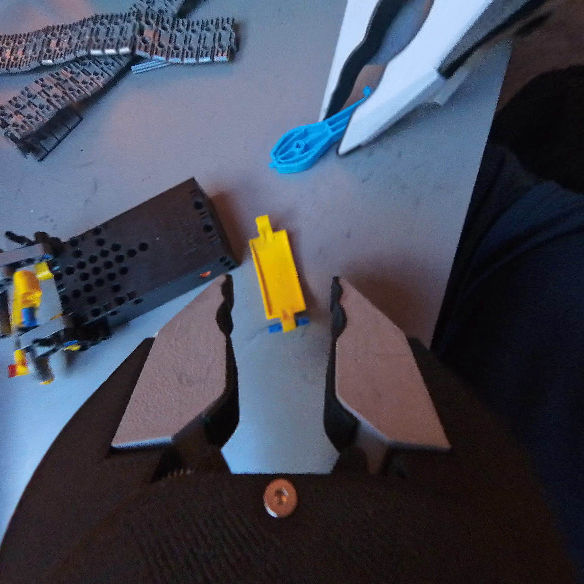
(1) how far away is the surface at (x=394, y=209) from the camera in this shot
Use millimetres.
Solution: 181 mm.
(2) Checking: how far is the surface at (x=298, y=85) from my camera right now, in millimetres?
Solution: 209 mm.
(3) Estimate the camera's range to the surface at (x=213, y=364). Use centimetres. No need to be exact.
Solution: 8 cm.
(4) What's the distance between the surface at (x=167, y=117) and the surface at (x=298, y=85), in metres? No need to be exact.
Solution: 0.10 m.
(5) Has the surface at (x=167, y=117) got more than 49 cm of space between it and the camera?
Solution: No.
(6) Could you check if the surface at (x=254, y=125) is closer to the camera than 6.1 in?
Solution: No.
